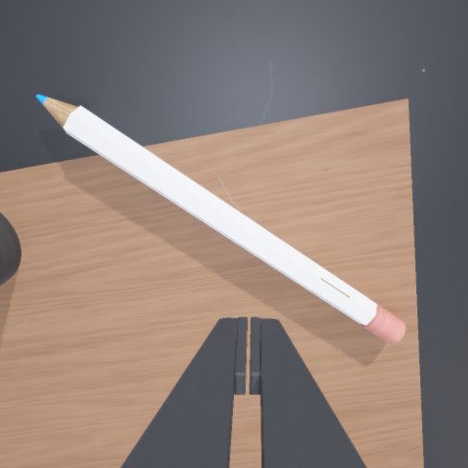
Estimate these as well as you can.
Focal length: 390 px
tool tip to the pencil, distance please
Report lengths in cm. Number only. 4.1
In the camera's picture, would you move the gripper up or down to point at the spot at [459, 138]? up
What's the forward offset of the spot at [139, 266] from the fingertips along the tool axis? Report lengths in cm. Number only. 4.7
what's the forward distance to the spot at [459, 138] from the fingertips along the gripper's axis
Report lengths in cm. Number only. 4.5
